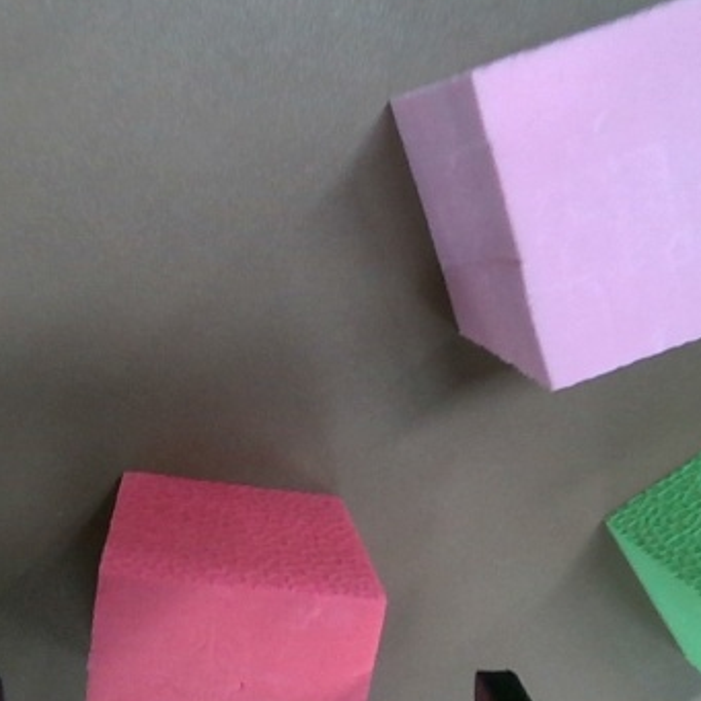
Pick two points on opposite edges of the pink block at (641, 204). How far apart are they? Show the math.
Actual span ≈ 6.3 cm
Endpoints: (581, 32), (690, 343)
Span in pixels = √((690 - 581)² + (343 - 32)²) = 330 px
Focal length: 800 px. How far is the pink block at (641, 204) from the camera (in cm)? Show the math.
Depth = focal length · actual span / span in pixels = 800 · 6.3 / 330 = 15.3 cm
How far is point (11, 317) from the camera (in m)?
0.199
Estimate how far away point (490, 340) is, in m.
0.187
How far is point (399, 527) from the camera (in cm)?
22.6
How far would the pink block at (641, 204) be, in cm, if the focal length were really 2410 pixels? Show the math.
Depth = focal length · actual span / span in pixels = 2410 · 6.3 / 330 = 46.0 cm
